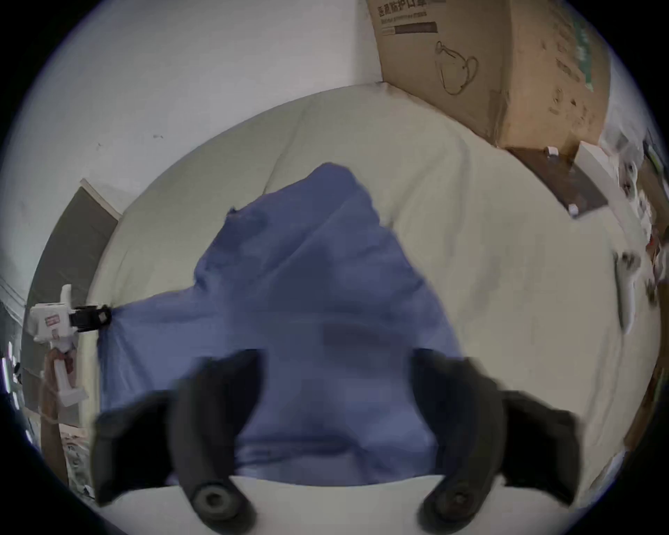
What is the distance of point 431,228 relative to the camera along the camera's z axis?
17.1cm

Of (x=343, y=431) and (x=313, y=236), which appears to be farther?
(x=313, y=236)

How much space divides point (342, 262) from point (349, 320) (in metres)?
0.050

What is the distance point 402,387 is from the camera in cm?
11.9

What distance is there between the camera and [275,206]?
0.235 metres

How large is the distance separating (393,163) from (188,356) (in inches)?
13.79

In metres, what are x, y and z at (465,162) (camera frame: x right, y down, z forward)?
(0.178, -0.143, 0.206)

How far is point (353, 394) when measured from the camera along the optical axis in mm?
123

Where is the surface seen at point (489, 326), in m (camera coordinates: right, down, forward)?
(0.122, 0.046, 0.120)

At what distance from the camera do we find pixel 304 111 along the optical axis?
418 mm

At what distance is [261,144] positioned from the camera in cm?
35.8

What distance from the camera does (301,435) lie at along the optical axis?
11.7 centimetres

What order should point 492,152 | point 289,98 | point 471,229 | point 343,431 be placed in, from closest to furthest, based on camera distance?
point 343,431 < point 471,229 < point 492,152 < point 289,98

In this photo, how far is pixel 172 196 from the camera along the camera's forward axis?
15.04 inches

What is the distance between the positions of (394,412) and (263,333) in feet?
0.418

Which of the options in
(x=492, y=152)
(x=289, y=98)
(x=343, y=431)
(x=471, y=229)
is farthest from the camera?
(x=289, y=98)

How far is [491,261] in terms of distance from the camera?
14.3cm

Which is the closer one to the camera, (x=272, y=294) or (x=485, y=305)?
(x=485, y=305)

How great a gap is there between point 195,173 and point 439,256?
575 mm

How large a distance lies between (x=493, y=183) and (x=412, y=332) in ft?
0.703

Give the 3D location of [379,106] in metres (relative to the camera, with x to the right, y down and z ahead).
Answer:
(0.102, -0.369, 0.347)

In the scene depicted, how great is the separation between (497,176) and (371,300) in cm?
24.2

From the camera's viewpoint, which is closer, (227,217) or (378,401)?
(378,401)
